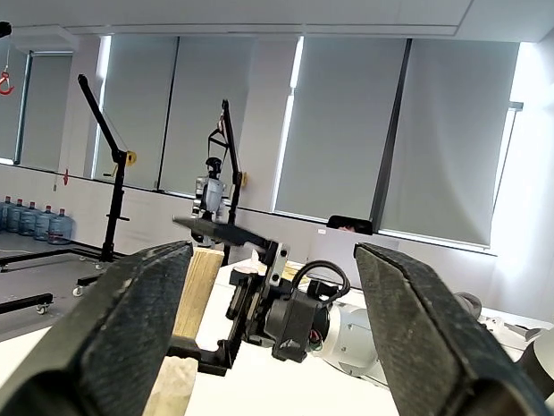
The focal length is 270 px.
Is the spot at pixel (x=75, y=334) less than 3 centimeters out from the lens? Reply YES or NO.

NO

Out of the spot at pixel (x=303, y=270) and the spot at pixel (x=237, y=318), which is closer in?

spot at pixel (x=237, y=318)

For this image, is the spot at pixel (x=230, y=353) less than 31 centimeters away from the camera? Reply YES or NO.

YES

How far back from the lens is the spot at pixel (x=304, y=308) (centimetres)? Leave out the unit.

19.4

